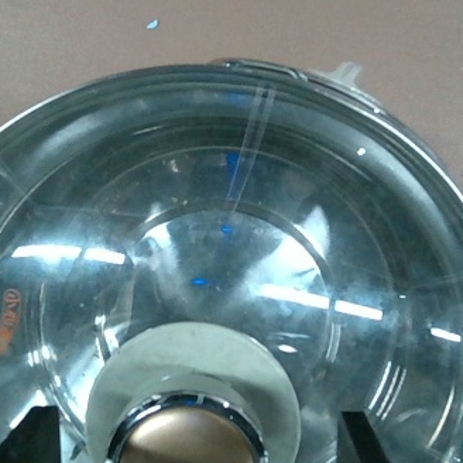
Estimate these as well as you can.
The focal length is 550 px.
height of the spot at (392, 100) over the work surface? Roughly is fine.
about 0cm
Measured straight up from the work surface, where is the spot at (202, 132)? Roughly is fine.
about 12cm
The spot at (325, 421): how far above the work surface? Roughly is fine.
about 11cm
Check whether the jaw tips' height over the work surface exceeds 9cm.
yes
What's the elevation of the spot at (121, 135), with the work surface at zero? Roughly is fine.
about 13cm
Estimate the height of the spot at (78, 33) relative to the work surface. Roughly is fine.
about 0cm
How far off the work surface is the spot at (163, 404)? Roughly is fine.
about 19cm
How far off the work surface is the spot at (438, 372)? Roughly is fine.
about 12cm
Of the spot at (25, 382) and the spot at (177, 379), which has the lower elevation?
the spot at (25, 382)
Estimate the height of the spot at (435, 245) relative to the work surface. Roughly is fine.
about 13cm
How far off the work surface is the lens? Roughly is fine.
about 33cm
